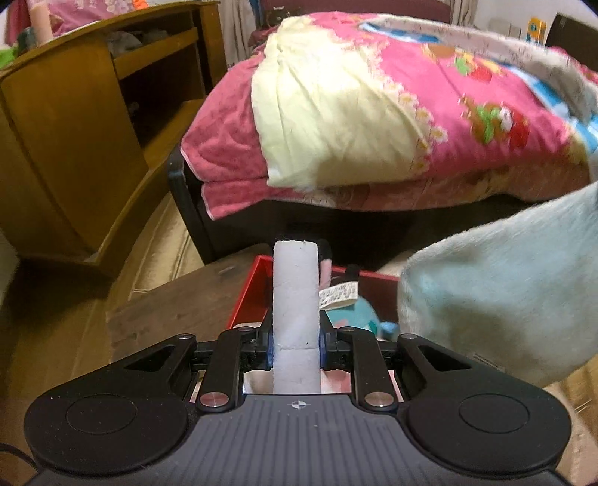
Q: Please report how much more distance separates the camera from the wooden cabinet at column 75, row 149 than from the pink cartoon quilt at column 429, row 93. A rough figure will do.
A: 18 cm.
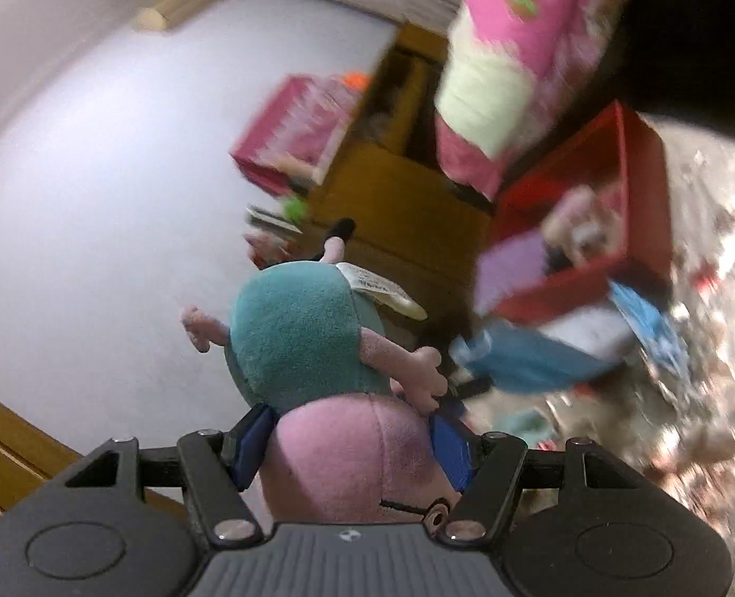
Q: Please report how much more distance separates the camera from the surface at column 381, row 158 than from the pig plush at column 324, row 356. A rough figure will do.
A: 102 cm.
